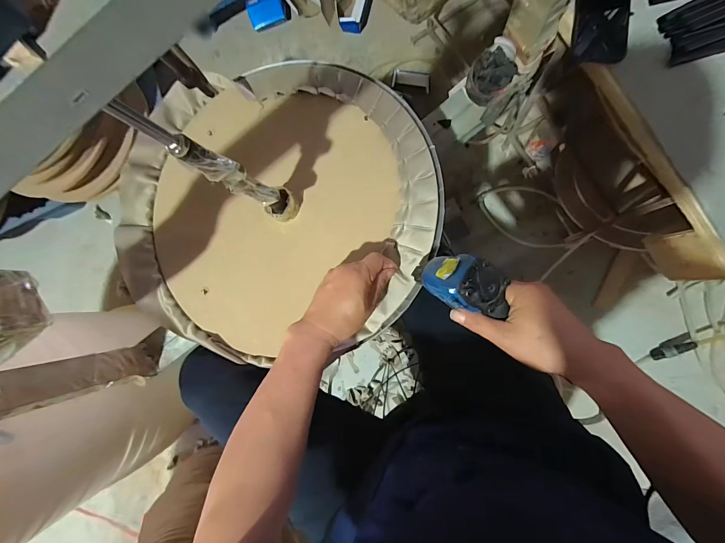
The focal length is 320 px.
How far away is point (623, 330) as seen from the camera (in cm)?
91.2

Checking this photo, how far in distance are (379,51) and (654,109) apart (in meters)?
0.907

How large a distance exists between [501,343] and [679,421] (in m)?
0.152

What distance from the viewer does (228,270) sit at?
1.701ft

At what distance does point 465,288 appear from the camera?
0.294m

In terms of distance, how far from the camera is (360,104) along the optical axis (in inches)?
19.56

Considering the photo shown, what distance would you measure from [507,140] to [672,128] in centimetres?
54.7

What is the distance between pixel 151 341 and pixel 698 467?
89.2 centimetres

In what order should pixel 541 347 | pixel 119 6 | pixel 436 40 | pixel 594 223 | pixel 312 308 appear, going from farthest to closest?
pixel 436 40
pixel 594 223
pixel 312 308
pixel 541 347
pixel 119 6

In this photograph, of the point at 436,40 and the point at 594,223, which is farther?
the point at 436,40

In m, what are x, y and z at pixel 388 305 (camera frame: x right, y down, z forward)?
(0.038, 0.050, 0.461)

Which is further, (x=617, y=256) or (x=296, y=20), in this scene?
(x=296, y=20)

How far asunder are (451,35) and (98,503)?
2124 mm

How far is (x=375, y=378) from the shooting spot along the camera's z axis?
1014mm

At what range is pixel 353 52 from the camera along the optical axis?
3.676 feet

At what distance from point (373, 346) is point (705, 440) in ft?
2.657

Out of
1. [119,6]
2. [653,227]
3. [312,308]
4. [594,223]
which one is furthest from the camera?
[594,223]

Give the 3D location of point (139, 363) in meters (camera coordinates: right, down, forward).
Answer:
(-0.486, 0.199, 0.687)

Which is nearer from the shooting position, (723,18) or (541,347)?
(541,347)

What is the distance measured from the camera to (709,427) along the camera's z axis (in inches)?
10.81

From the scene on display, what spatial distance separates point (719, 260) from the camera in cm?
47.3

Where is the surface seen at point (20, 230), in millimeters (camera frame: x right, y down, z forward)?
(-1346, -160, 1242)

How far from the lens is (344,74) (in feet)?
1.653
